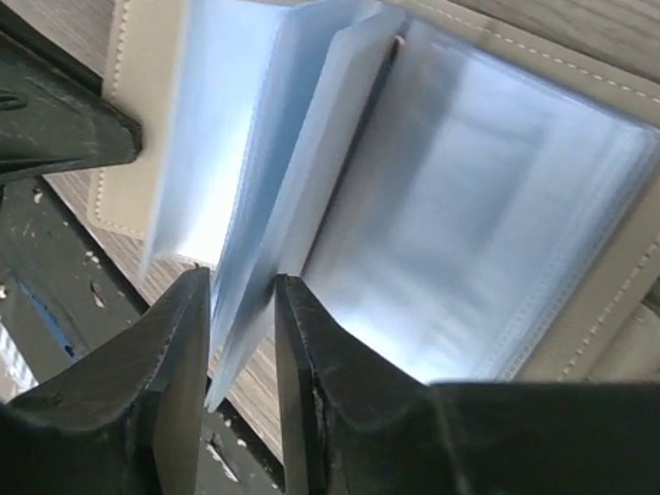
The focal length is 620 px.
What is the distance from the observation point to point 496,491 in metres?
0.034

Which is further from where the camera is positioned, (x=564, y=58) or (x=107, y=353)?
(x=564, y=58)

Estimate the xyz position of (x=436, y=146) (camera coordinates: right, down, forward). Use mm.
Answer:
(26, -25, 158)

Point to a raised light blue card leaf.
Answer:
(285, 156)

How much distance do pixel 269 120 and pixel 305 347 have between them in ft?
0.183

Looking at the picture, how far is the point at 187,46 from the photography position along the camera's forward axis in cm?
15.4

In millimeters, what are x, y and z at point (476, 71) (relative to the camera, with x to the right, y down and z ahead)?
(34, -41, 149)

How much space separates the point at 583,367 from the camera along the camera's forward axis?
0.155 metres

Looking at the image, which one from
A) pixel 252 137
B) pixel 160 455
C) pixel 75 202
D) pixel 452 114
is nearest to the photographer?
pixel 160 455

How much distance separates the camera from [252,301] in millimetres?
155

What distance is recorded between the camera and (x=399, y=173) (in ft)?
0.540

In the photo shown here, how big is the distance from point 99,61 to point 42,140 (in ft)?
0.311

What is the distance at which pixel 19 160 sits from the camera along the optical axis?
0.174 metres

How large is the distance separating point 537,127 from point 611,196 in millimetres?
22

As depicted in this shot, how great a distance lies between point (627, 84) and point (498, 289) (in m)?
0.053

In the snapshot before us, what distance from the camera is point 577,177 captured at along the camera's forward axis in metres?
0.142

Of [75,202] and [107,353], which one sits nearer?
[107,353]

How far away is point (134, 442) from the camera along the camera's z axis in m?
0.069
